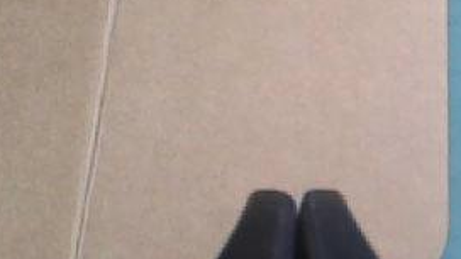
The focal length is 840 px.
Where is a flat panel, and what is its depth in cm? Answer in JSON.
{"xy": [305, 34], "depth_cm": 25.0}
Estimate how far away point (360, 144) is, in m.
0.236
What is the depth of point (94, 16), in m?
0.258
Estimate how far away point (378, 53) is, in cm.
24.6
